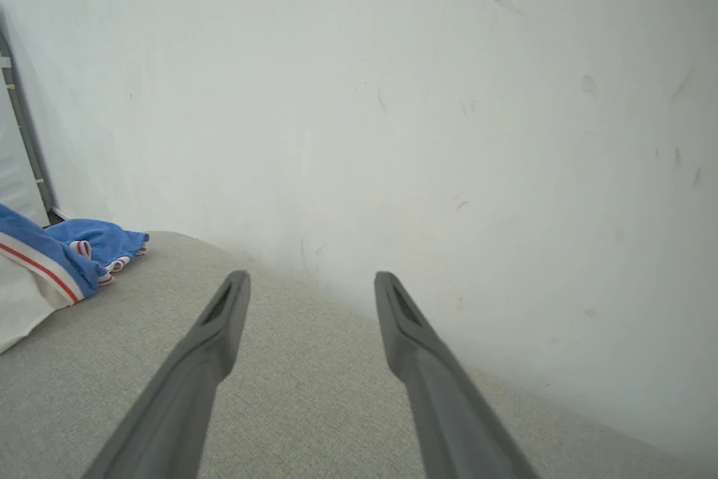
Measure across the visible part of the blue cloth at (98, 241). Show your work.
Real size ≈ 12.1 cm
Endpoints: (50, 226), (136, 253)
Size in the image = √((136 − 50)² + (253 − 226)²) = 90 px
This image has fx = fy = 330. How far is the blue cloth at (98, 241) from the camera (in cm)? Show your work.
Distance = focal length × real size / size in the image = 330 × 12.1 / 90 = 44.4 cm
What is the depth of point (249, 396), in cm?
25.6
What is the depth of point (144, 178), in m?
0.832
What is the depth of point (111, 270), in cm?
41.5
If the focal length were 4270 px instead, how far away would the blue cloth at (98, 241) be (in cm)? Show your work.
Distance = focal length × real size / size in the image = 4270 × 12.1 / 90 = 574.1 cm
